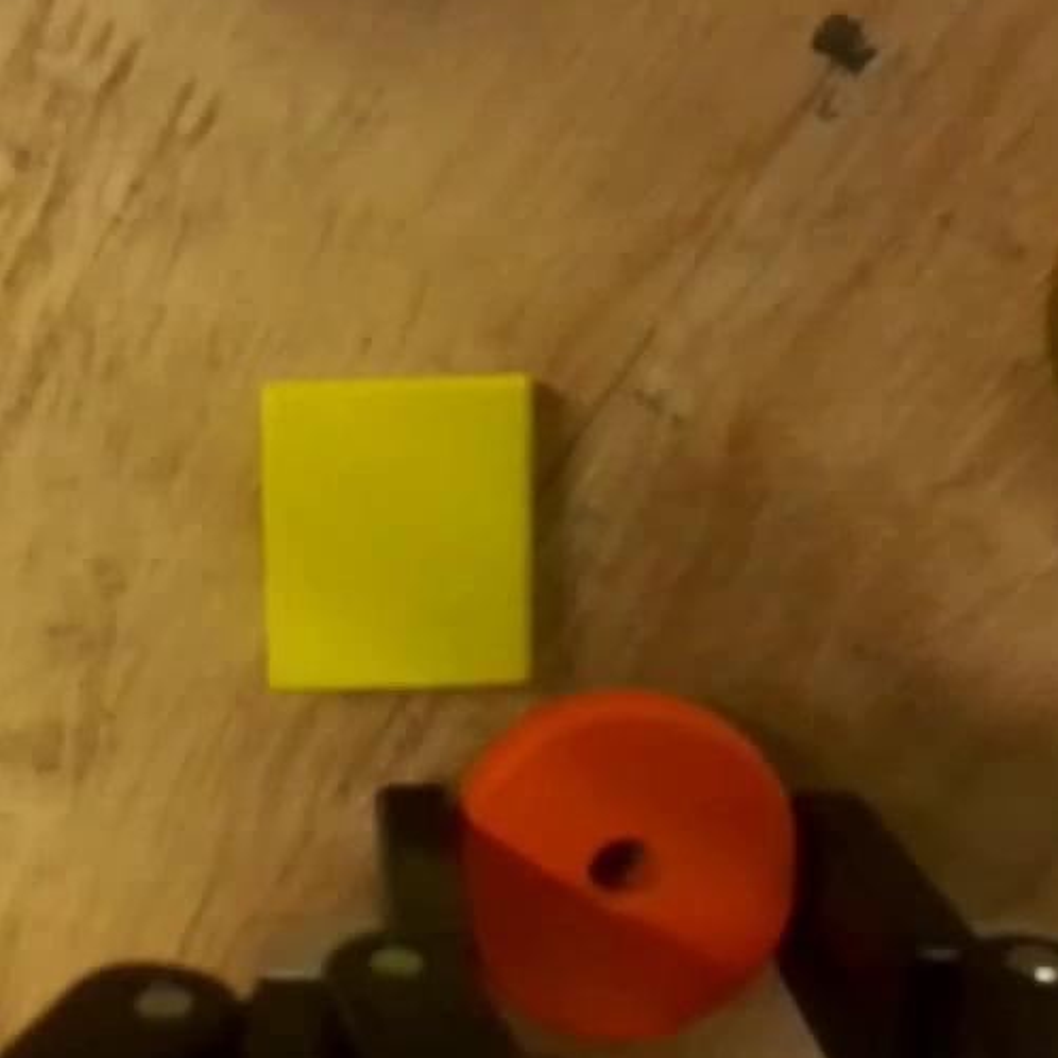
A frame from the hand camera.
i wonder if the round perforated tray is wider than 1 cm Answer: not in this picture
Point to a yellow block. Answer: (400, 532)
